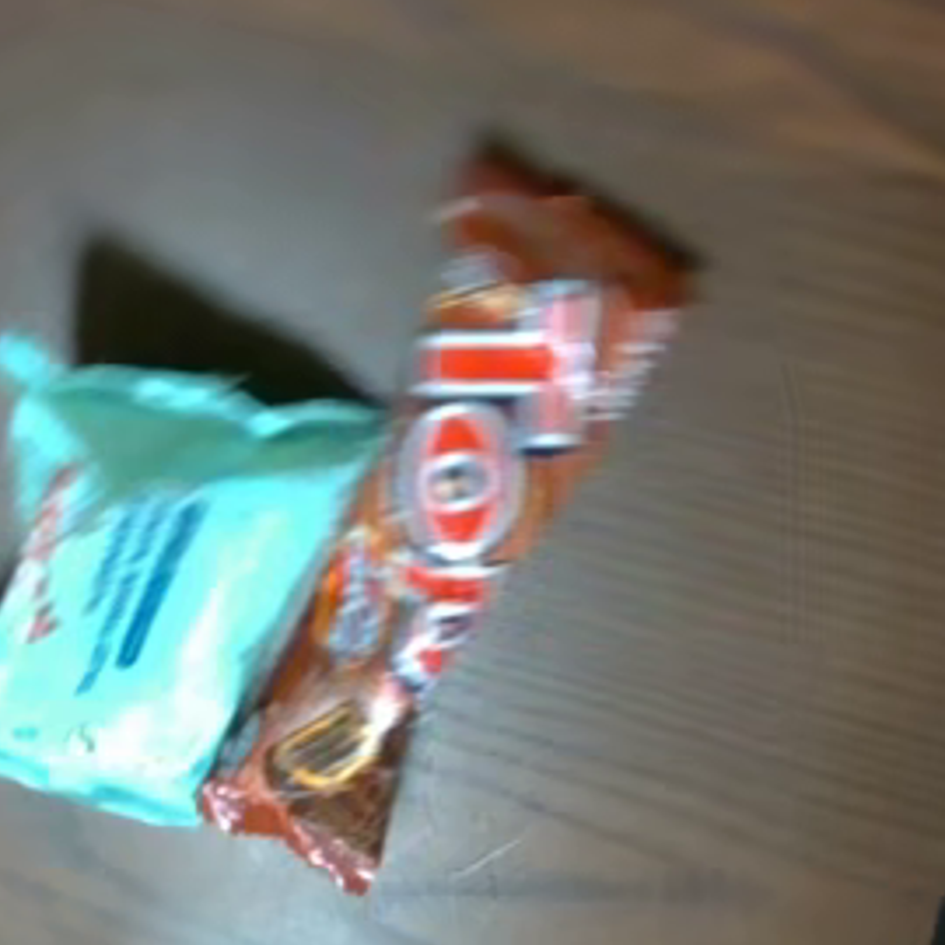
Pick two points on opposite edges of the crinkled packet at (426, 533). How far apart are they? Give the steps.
True span: about 16.7 cm
Edge pixels: (276, 835), (594, 199)
Span in pixels = sqrt((594 - 276)^2 + (835 - 199)^2) = 711 px
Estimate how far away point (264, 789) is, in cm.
28.4
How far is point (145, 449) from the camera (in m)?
0.235
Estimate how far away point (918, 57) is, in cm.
20.3
